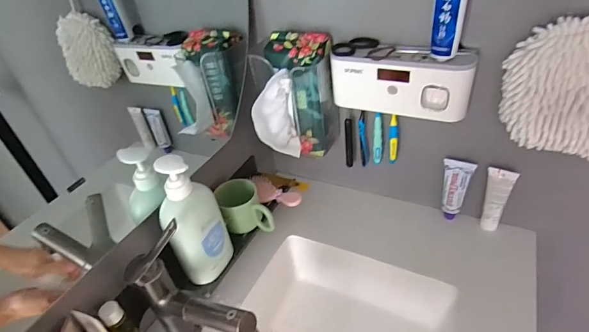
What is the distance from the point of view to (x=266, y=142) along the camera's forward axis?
617mm

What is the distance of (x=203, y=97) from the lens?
2.251ft

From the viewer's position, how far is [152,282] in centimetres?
48.0

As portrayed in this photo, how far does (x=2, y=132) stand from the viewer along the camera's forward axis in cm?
124.6

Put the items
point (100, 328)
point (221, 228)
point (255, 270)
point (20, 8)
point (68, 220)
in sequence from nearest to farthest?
point (100, 328) < point (221, 228) < point (255, 270) < point (68, 220) < point (20, 8)

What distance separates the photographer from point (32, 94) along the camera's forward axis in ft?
4.542

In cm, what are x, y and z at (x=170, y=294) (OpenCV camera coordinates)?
(-17.0, 17.6, 49.3)

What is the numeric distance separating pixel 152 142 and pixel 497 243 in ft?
2.962

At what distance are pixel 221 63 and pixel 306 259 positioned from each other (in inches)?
16.51

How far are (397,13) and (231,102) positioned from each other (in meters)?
0.436

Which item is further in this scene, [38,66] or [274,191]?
[38,66]

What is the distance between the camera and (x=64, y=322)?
1.483ft

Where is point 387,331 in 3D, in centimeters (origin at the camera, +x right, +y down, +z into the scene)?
(16.5, 29.3, 63.4)

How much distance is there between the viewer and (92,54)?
2.871ft

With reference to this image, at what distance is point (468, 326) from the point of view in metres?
0.554

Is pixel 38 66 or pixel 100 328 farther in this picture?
pixel 38 66

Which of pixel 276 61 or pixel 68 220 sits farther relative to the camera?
pixel 68 220

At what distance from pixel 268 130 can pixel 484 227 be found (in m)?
0.447

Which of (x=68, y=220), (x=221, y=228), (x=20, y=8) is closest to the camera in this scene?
(x=221, y=228)

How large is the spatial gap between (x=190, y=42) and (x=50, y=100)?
110.8 cm

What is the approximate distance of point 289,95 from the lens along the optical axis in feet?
2.058

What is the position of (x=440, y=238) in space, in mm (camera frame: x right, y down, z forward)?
(298, 147, 733)

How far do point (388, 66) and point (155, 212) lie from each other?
16.08 inches
